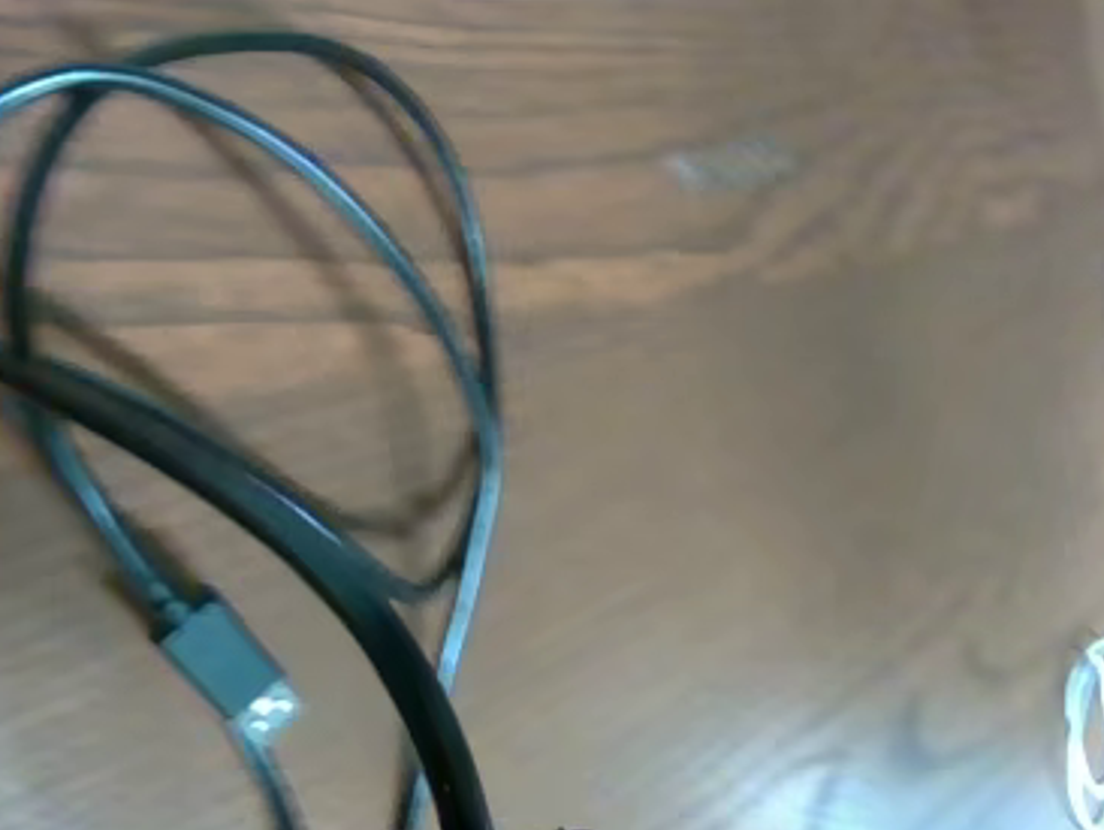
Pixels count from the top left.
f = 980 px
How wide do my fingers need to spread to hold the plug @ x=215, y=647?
1.6 centimeters
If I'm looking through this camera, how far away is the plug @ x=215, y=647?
20.2 centimeters
